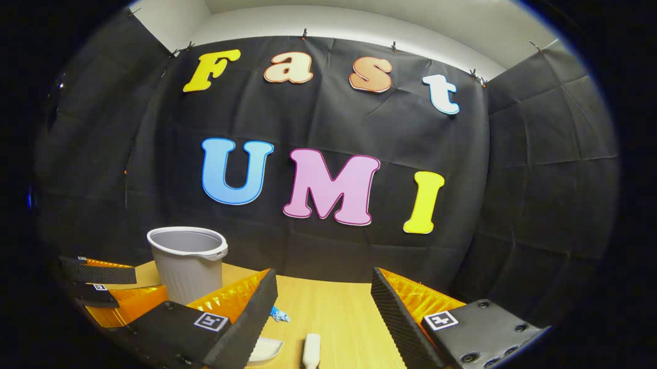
Prompt: From this vantage point, how far off is the spot at pixel <435, 88>?
(A) 146.3 centimetres
(B) 76.5 centimetres
Response: B

Prompt: How far from the camera would you say the spot at pixel <386, 234> is?
(A) 18.6 centimetres
(B) 37.3 centimetres
(C) 75.0 centimetres
(D) 9.3 centimetres
Response: C

Prompt: How much more distant from the viewpoint is the spot at pixel <196, 148> than the spot at pixel <373, 313>?
(A) 19.2 centimetres
(B) 11.3 centimetres
Response: A

Prompt: Camera distance of the spot at pixel <260, 63>?
(A) 46.0 centimetres
(B) 108.1 centimetres
(C) 165.7 centimetres
(D) 70.6 centimetres
Response: D

Prompt: Work out how far the spot at pixel <435, 88> is from the spot at pixel <184, 133>.
(A) 69.7 centimetres
(B) 119.6 centimetres
Response: B

Prompt: Given 30 centimetres, is the spot at pixel <258, 256> nearer the camera than that?
(A) No
(B) Yes
Response: A

Prompt: distance from camera to the spot at pixel <184, 133>?
(A) 68.4 centimetres
(B) 100.3 centimetres
Response: A

